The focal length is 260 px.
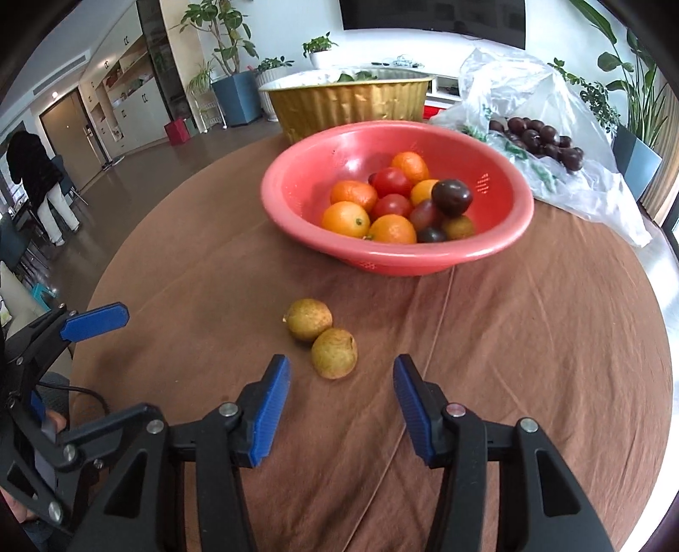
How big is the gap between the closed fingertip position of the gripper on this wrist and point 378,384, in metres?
0.024

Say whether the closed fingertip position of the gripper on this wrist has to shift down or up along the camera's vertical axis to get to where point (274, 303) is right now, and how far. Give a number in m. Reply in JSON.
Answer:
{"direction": "up", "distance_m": 0.030}

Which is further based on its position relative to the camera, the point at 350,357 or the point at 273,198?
the point at 273,198

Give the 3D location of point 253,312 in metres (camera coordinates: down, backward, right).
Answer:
(0.012, -0.174, -0.061)

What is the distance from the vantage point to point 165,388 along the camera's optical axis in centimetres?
14.5

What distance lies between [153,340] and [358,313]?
16.5 centimetres

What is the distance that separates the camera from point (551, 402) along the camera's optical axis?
0.363 feet

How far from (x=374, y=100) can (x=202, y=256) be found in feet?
0.788

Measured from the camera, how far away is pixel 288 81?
0.316 m

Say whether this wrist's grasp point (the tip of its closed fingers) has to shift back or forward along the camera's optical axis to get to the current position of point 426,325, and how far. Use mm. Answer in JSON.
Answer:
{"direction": "forward", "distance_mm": 23}

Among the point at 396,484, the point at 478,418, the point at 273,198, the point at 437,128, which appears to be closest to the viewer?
the point at 478,418

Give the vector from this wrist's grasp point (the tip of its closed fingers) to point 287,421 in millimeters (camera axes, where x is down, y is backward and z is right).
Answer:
(33, 0, -31)

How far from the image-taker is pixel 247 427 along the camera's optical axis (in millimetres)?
70

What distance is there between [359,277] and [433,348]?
0.071 meters

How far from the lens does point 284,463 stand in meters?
0.115

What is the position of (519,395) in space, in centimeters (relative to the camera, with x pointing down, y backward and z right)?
(5.9, -11.9, 10.5)

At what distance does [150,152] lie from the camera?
234.9cm

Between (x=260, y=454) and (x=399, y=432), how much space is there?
0.261ft

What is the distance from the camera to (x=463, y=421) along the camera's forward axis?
0.226ft

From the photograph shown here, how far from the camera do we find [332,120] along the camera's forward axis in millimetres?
245

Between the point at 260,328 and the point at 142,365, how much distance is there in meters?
0.109

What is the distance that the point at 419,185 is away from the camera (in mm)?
182

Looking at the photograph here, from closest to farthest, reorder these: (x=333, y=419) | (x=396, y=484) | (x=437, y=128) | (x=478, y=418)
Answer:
(x=478, y=418) < (x=396, y=484) < (x=333, y=419) < (x=437, y=128)

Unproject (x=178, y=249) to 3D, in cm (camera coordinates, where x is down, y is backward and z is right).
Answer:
(-4.7, -23.0, -16.9)

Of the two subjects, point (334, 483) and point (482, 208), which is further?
point (482, 208)

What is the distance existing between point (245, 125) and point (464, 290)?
2.628 metres

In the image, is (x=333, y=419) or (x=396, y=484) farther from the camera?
(x=333, y=419)
